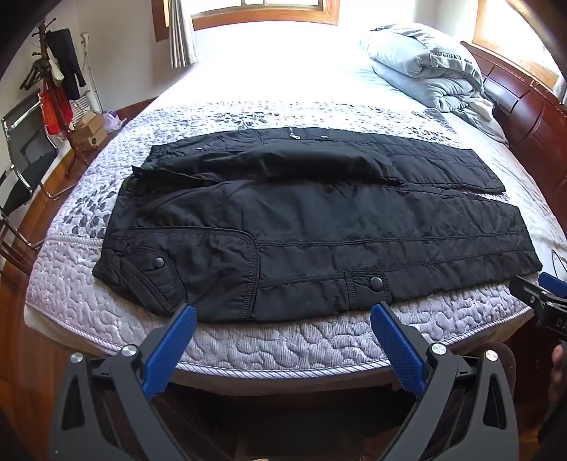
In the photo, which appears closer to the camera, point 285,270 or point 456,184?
point 285,270

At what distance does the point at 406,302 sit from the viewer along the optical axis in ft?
0.800

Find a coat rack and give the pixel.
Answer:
[43, 46]

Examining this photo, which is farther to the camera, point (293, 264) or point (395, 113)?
point (395, 113)

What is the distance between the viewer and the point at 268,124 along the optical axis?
19.66 inches

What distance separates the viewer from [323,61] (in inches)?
43.06

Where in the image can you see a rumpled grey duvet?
(425, 67)

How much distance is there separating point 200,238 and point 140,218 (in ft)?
0.388

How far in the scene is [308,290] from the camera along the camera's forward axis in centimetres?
23.9

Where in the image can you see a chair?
[21,149]

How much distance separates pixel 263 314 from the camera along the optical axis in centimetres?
22.1

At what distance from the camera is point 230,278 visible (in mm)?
238

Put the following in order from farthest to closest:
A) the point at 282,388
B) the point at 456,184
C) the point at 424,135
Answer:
the point at 424,135 > the point at 456,184 > the point at 282,388

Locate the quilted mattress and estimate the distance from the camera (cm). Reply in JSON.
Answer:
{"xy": [284, 348], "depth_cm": 21.2}

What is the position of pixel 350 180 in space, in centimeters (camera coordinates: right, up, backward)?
(11.1, 10.0, -33.9)

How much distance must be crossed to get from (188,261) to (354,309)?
205 mm

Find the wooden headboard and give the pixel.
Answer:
(525, 106)

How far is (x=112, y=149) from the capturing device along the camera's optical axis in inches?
18.05

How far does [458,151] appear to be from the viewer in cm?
46.4

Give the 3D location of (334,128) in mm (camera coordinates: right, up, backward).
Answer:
(132, 290, -499)

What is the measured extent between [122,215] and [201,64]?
1461 millimetres

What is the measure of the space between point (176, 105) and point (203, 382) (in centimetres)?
86.8
